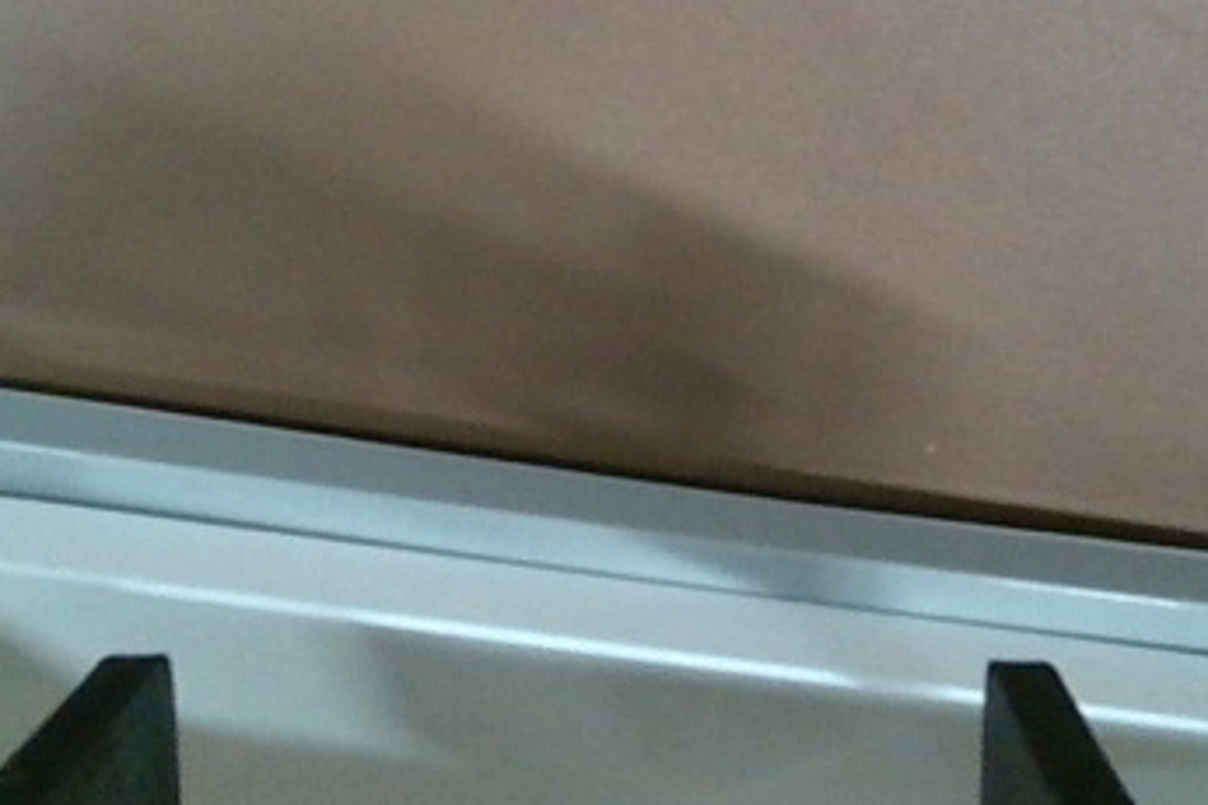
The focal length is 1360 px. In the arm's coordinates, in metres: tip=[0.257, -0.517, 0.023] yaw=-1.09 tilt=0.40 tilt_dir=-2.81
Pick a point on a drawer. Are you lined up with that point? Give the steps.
Drawer: at (768, 544)
Spot straight below the gripper: (588, 709)
Error right in the picture ≈ 0.023 m
Error up in the picture ≈ 0.015 m
Picture right, in the arm's axes = (cos(yaw), sin(yaw)) = (cos(-1.09), sin(-1.09)) = (0.462, -0.887)
Picture up, in the arm's axes = (-sin(yaw), cos(yaw)) = (0.887, 0.462)
Move = error right × picture right + error up × picture up = 0.023 × (0.462, -0.887) + 0.015 × (0.887, 0.462) = (0.024, -0.013) m
Goal = tip + move = (0.257, -0.517) + (0.024, -0.013) = (0.281, -0.530) m
Distance to move = √(0.024² + (-0.013)²) = 0.027 m
Lined up (within 0.02 m)? 0.027 ≥ 0.02, so no
